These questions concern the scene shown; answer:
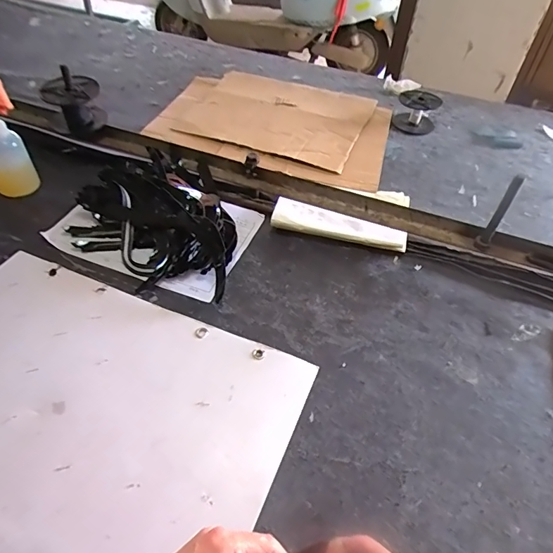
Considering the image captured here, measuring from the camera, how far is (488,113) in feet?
3.51

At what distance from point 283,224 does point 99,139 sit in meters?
0.37

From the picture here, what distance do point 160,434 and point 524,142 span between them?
37.78 inches

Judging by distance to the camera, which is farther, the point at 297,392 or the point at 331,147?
the point at 331,147

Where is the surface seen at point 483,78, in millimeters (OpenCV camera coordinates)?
(865, -827, 1792)

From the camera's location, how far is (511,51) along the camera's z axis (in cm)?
170.4

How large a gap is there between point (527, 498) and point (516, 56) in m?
1.84

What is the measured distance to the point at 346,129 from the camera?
3.061ft

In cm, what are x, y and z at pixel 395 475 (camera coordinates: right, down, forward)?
(12.2, 20.4, 43.9)

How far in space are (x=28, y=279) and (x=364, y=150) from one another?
65.7 cm

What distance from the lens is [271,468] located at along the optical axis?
442mm

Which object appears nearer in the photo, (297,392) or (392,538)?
(392,538)

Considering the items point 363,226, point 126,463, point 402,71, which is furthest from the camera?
point 402,71

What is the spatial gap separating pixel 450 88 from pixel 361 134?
3.921ft

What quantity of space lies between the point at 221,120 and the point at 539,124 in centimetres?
75.1

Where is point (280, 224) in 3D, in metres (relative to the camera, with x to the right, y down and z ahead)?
(0.006, -0.083, 0.685)

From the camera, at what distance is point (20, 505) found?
413 mm

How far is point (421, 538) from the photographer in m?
0.40

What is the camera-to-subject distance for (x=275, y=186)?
71.5cm

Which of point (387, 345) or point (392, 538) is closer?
point (392, 538)

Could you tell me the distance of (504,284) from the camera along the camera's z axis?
64.2 centimetres

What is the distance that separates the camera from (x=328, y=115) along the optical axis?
3.153ft

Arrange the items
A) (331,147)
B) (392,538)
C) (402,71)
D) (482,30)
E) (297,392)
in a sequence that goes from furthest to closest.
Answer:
1. (402,71)
2. (482,30)
3. (331,147)
4. (297,392)
5. (392,538)
